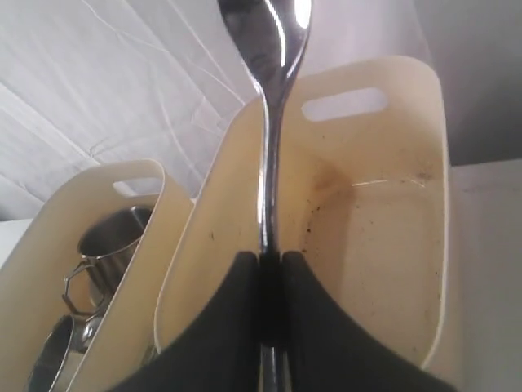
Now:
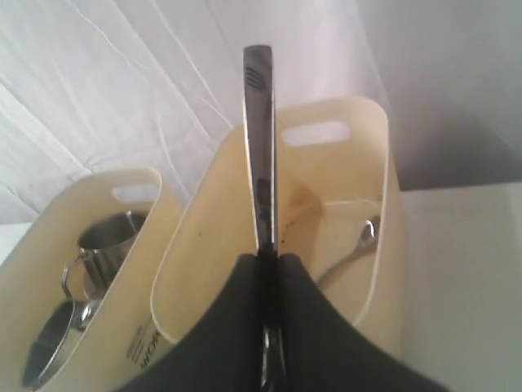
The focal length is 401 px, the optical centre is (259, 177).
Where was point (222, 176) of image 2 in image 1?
[235, 163]
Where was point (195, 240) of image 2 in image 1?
[207, 242]
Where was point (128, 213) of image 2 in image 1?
[133, 209]
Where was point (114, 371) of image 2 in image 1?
out of view
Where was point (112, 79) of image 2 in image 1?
[105, 57]
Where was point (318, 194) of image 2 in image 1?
[347, 174]
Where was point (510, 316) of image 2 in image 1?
out of view
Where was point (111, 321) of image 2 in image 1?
[115, 343]
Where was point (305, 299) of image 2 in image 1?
on the gripper
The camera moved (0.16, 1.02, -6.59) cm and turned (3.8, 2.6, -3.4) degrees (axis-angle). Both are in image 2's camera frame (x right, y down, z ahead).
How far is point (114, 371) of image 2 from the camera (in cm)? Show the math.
Match in image 1: out of view, so can't triangulate
Estimated depth ≈ 34.7 cm
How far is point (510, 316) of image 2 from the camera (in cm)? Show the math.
Match in image 1: out of view, so can't triangulate
Estimated depth ≈ 35.4 cm
